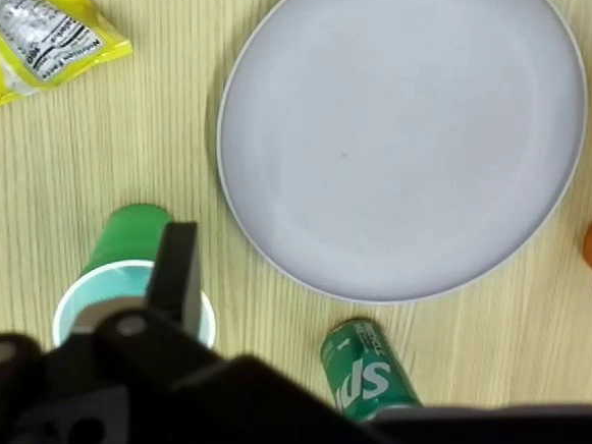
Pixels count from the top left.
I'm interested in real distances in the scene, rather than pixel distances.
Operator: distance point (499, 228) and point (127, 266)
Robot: 29.8 cm
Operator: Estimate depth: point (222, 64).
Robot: 49.6 cm
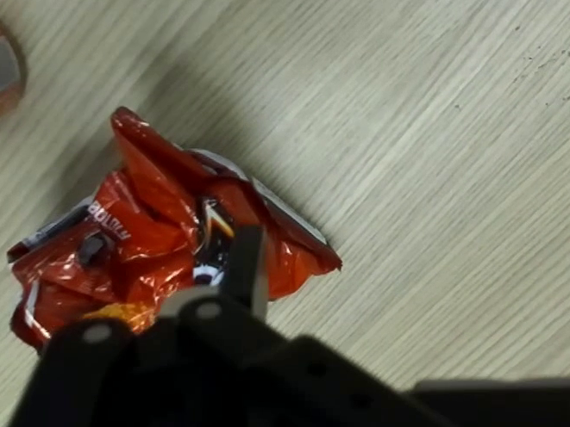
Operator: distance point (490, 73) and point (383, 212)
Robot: 8.0 cm
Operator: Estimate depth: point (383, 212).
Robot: 29.9 cm
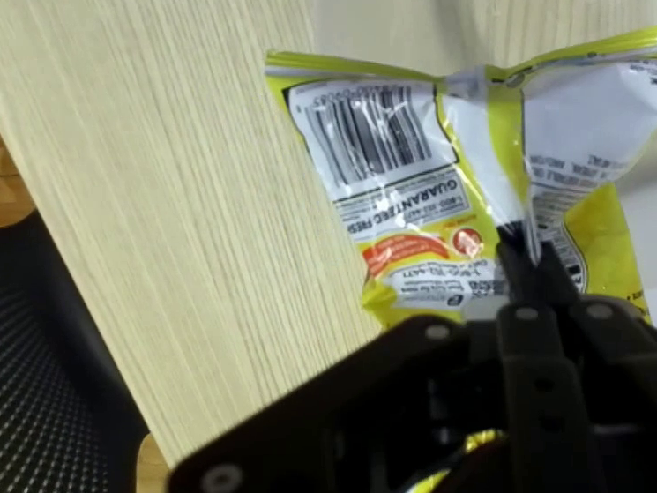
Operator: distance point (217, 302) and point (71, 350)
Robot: 47.1 cm
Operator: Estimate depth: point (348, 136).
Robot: 16.2 cm
